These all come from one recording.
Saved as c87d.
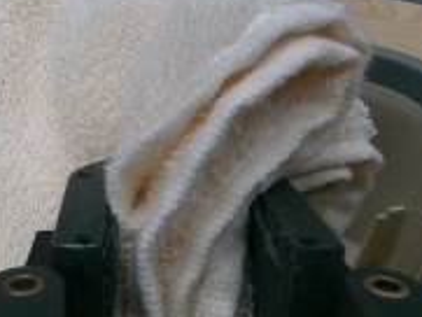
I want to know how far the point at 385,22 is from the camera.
12.9 inches.
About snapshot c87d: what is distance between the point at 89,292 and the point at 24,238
approx 1.1 inches
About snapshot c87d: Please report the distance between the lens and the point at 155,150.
Approximately 3.1 inches.
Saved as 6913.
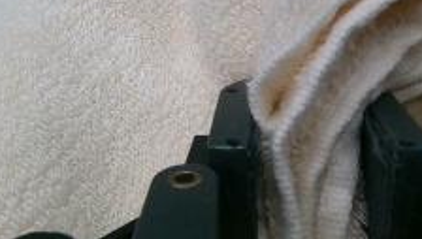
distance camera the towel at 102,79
That's 4.0 inches.
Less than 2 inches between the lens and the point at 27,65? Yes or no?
No.
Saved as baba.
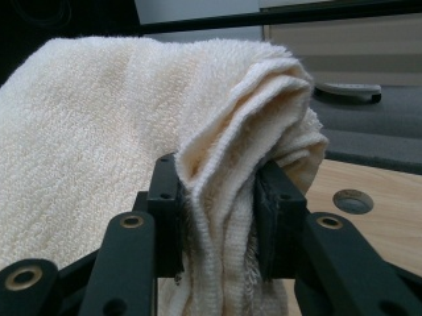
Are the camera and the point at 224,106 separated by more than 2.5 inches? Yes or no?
Yes.
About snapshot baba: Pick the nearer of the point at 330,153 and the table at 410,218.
Pretty sure it's the table at 410,218.
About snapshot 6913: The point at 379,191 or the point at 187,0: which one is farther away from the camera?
Probably the point at 187,0.
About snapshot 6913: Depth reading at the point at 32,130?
Estimated at 3.9 inches.
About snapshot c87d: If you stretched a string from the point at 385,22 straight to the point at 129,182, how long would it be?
Approximately 11.4 inches.
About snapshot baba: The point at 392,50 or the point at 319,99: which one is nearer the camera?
That would be the point at 392,50.
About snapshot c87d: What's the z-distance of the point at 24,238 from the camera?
About 3.5 inches from the camera.
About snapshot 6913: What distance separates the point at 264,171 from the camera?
I'd estimate 3.2 inches.
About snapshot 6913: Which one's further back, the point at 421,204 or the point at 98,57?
I'd go with the point at 98,57.
